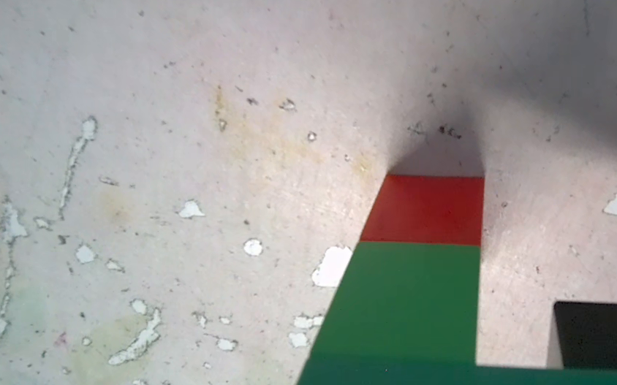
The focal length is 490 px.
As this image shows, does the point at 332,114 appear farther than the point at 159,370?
No

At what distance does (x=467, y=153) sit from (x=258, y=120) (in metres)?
0.066

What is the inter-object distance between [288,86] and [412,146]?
0.041 meters

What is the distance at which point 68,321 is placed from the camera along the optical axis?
0.762 feet

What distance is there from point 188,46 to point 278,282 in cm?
8.0

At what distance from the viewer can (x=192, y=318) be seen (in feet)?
0.699

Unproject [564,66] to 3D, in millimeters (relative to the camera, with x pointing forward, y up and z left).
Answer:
(128, 34, -72)

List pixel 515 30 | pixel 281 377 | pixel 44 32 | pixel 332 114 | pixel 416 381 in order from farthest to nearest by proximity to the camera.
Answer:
1. pixel 281 377
2. pixel 44 32
3. pixel 332 114
4. pixel 515 30
5. pixel 416 381

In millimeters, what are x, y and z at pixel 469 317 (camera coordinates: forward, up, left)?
(97, -24, -33)

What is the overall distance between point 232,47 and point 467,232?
0.086 m

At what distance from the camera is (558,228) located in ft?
0.485

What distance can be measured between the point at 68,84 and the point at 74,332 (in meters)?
0.099

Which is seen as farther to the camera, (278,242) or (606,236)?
(278,242)

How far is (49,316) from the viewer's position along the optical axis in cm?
23.4

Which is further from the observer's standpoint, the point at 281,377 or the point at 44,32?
the point at 281,377

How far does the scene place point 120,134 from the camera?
186 mm

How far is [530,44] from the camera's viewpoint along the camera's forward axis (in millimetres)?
129

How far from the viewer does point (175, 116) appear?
0.579 ft

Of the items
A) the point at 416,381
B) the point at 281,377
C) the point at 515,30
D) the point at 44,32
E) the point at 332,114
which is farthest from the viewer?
the point at 281,377

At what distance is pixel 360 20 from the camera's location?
144 millimetres

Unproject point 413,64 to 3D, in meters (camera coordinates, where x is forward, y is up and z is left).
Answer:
(0.143, 0.035, -0.031)

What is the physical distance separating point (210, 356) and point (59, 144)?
90 mm

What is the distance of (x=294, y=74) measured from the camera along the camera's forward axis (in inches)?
6.18
